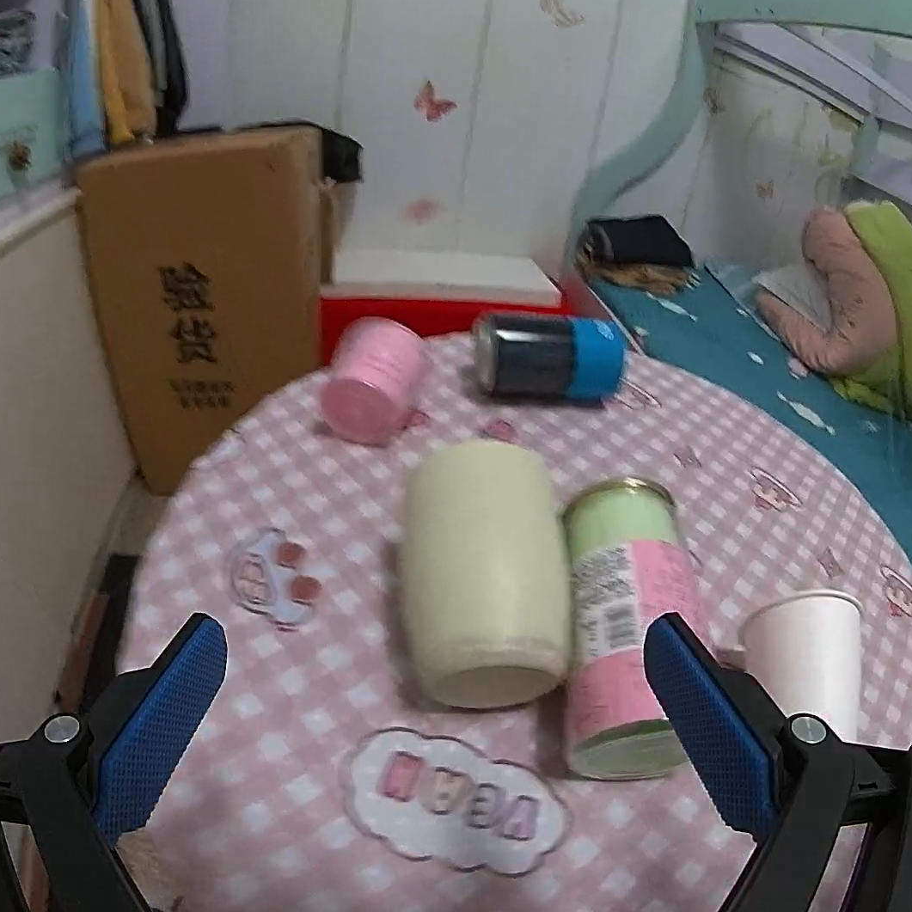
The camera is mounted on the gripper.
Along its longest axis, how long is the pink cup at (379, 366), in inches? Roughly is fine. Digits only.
3
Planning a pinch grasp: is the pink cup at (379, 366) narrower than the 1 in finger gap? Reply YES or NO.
NO
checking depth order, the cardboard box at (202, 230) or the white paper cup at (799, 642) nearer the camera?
white paper cup
